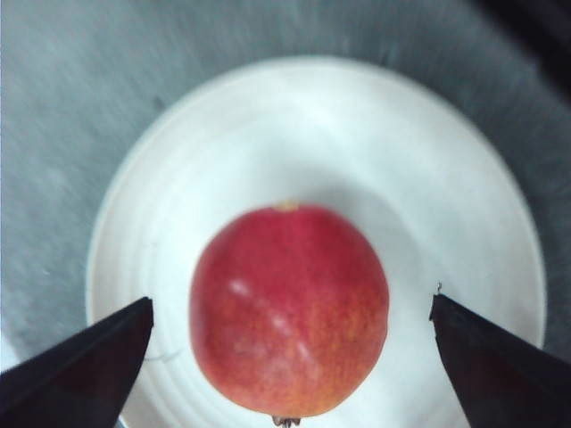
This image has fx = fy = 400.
<question>i need the depth for the pomegranate at (290, 308)
Give it in centimeters. Format: JSON</question>
<answer>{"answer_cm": 13.1}</answer>
<question>Check whether the camera can see a white plate. Format: JSON</question>
<answer>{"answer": true}</answer>
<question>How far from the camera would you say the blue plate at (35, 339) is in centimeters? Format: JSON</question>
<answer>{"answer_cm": null}</answer>
